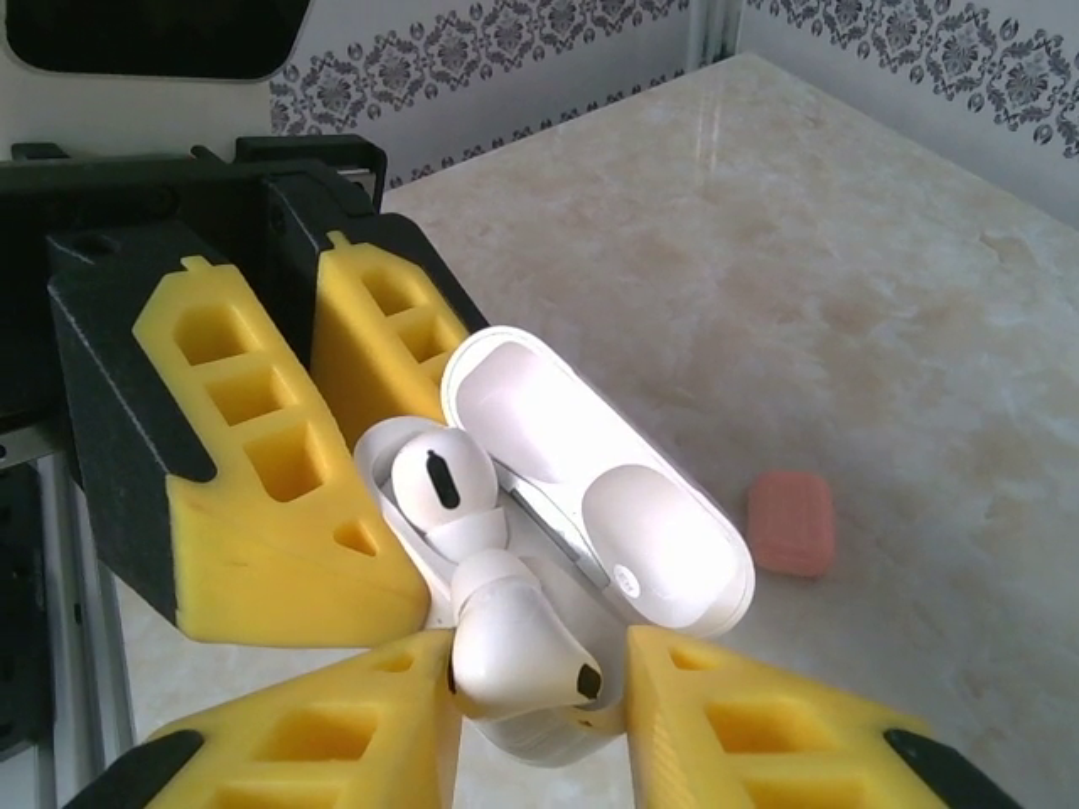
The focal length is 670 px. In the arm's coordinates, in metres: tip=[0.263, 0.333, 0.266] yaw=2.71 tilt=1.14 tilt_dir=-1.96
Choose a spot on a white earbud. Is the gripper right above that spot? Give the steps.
White earbud: at (518, 661)
Where the gripper would land: (544, 662)
Offset right in the picture ≈ -0.001 m
Offset up in the picture ≈ -0.004 m
Picture right, in the arm's axes = (cos(yaw), sin(yaw)) = (cos(2.71), sin(2.71)) = (-0.908, 0.418)
Picture up, in the arm's axes = (-sin(yaw), cos(yaw)) = (-0.418, -0.908)
Move = offset right * picture right + offset up * picture up = -0.001 * (-0.908, 0.418) + (-0.004) * (-0.418, -0.908) = (0.003, 0.003) m
New position = tip + move = (0.263, 0.333) + (0.003, 0.003) = (0.266, 0.336) m
Length of the move = sqrt(0.003^2 + 0.003^2) = 0.004 m
Lined up (within 0.02 m)? 0.004 < 0.02, so yes
